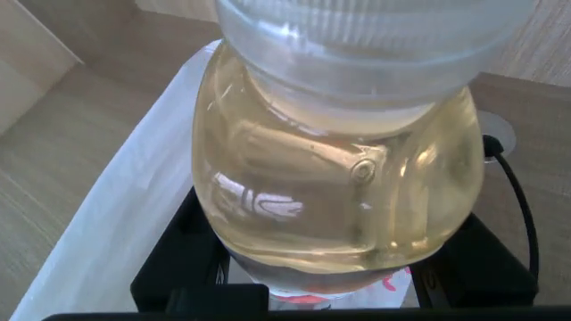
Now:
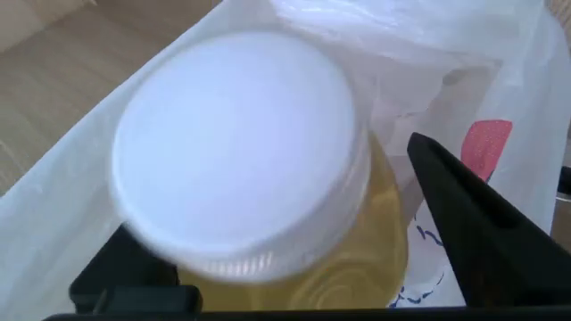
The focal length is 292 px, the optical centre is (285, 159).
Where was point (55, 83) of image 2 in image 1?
[65, 141]
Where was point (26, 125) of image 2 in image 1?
[49, 181]
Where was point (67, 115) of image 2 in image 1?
[81, 167]
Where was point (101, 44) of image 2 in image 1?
[96, 99]
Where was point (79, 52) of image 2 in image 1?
[79, 110]
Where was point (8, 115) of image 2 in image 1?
[33, 176]
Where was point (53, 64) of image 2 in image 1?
[59, 125]
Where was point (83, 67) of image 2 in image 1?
[85, 123]
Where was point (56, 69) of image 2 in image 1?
[63, 128]
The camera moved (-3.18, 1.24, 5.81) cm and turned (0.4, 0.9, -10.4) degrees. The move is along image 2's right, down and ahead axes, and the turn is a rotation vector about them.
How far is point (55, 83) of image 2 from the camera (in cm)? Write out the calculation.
Same point in image 1: (65, 141)
Lens distortion: small
With the camera's turn undone = (65, 141) rotated by (-0.4, -0.9, 10.4) degrees = (65, 103)
Parallax in y = 103 - 83 = 20 px
Pixels from centre = 103 - 159 = -56 px
Depth = (focal length · move down - pixels from centre · move ahead) / parallax = (292 · 1.24 - (-56) · 5.81) / 20 = (362.08 - (-325.36)) / 20 = 687.44 / 20 = 34.4 cm
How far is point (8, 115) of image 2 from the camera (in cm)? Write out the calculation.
Same point in image 1: (33, 176)
Lens distortion: small
With the camera's turn undone = (33, 176) rotated by (-0.4, -0.9, 10.4) degrees = (26, 131)
Parallax in x = 26 - 8 = 18 px
Pixels from centre = 26 - 285 = -259 px
Depth = (focal length · move right - pixels from centre · move ahead) / parallax = (292 · (-3.18) - (-259) · 5.81) / 18 = (-928.56 - (-1504.79)) / 18 = 576.23 / 18 = 32.0 cm
